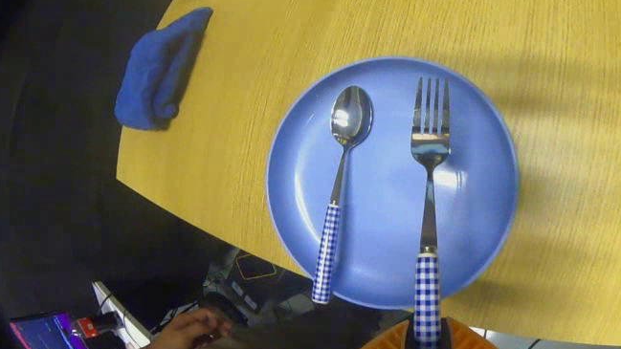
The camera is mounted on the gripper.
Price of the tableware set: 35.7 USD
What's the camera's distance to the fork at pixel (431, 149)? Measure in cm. 18.8
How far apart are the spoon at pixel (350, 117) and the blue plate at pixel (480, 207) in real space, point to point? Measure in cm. 13.0
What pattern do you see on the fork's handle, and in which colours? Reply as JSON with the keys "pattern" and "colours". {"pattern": "checked", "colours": ["blue", "white"]}
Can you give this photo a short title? Tableware on a Wooden Table
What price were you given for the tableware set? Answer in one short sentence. The tableware set is priced at 35.7 USD.
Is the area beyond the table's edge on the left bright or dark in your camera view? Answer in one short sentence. The area beyond the table's edge on the left is dark.
